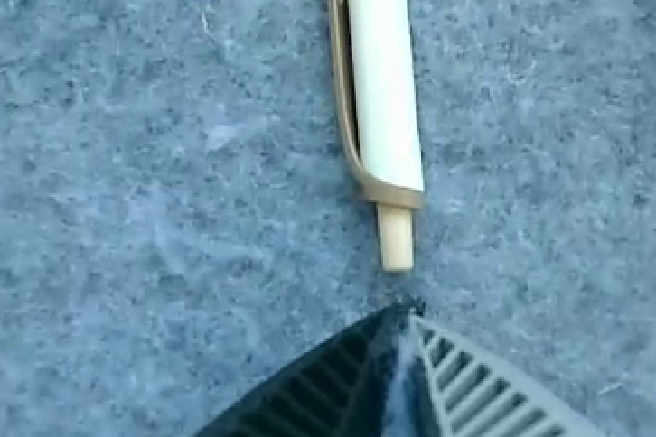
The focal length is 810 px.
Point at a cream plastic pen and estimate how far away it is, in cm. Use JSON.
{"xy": [374, 44], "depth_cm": 14.4}
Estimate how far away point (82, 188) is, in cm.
15.7
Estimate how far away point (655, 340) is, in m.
0.140
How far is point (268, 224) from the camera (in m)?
0.152
